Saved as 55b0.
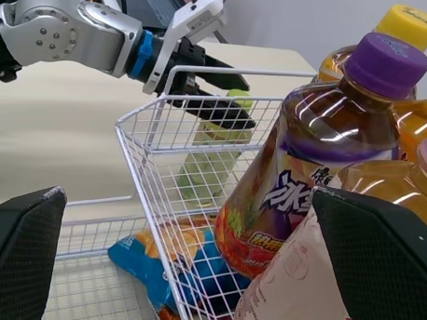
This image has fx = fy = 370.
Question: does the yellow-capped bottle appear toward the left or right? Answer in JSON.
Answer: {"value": "right"}

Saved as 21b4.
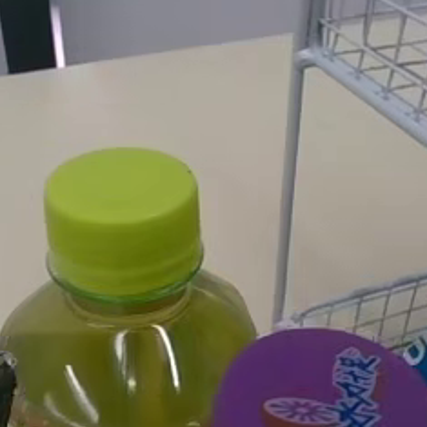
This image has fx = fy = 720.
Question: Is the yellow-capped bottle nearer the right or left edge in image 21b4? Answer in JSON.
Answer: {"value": "left"}

